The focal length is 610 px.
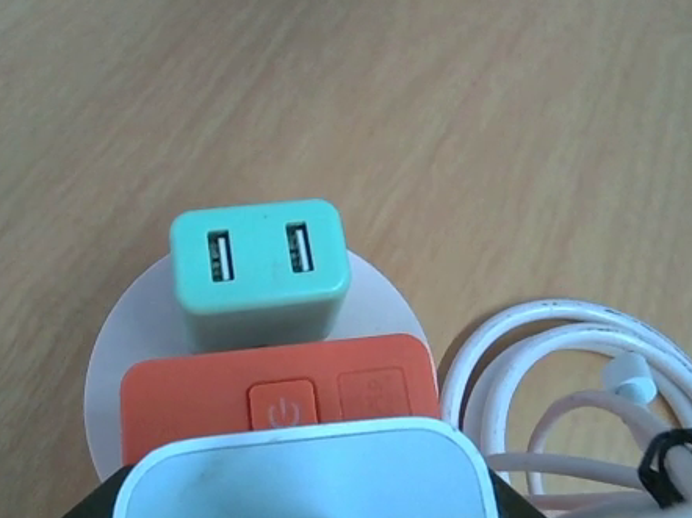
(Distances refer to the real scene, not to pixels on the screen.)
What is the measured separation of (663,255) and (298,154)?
149mm

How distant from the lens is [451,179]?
25.1 centimetres

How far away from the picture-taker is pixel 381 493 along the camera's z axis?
0.073m

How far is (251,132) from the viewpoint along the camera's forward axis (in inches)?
9.76

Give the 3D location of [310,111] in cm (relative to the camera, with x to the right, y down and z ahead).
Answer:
(-1.5, -6.1, 25.7)

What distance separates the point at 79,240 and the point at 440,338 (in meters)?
0.135

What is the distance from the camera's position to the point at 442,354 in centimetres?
21.7

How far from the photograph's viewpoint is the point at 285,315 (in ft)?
0.459

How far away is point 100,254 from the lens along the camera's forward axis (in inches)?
8.48

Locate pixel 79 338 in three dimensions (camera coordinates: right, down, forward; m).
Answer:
(-0.091, 0.027, 0.201)

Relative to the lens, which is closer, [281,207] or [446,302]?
[281,207]

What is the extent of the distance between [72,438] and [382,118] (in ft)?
0.560

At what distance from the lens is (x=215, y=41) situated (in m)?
0.267

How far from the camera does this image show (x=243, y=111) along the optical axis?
25.2 centimetres

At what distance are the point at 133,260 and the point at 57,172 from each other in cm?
4.9

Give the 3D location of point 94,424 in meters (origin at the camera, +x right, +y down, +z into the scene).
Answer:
(-0.068, 0.045, 0.160)

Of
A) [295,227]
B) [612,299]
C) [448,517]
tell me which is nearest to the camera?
[448,517]

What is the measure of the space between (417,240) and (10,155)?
0.160 metres

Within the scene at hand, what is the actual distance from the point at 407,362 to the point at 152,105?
17.9 cm

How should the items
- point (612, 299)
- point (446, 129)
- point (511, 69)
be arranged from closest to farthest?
point (612, 299), point (446, 129), point (511, 69)

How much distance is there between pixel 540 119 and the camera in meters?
0.271

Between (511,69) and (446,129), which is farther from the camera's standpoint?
(511,69)

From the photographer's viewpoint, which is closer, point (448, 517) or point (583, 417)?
point (448, 517)
